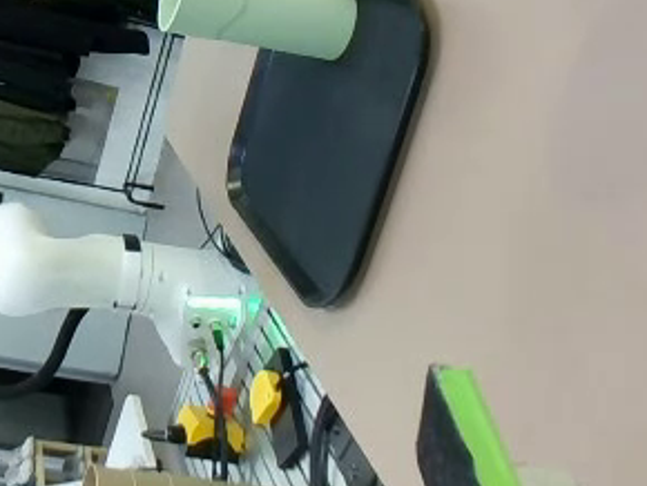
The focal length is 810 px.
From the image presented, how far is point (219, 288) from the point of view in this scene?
1153 mm

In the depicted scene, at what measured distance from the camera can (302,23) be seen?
0.658m

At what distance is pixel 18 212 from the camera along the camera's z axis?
107.3 cm

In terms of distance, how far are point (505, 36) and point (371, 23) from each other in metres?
0.180

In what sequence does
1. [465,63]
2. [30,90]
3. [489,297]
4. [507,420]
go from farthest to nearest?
[30,90]
[465,63]
[489,297]
[507,420]

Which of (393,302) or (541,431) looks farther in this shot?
(393,302)

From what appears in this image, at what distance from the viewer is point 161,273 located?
1.127 m

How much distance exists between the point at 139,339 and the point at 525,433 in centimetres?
450.3

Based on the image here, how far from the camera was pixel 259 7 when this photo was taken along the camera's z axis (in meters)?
0.631

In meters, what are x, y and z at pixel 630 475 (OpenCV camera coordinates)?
(0.146, 0.110, 0.352)

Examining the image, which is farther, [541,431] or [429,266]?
[429,266]

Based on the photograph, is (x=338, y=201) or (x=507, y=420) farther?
(x=338, y=201)

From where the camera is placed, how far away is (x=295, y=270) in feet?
2.308

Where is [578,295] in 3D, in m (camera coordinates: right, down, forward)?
(0.133, 0.029, 0.406)

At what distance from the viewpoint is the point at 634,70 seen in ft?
1.274

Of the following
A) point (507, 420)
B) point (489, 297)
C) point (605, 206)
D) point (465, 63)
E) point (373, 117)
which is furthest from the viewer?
point (373, 117)

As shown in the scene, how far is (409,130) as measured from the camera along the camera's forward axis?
22.95 inches

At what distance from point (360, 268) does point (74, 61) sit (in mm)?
3884

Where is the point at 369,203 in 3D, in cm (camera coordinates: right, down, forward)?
(3.4, -2.8, 59.2)

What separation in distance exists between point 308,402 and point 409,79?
52.2cm

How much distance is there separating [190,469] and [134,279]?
294 millimetres

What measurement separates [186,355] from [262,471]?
0.224 m

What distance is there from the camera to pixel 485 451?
0.384ft
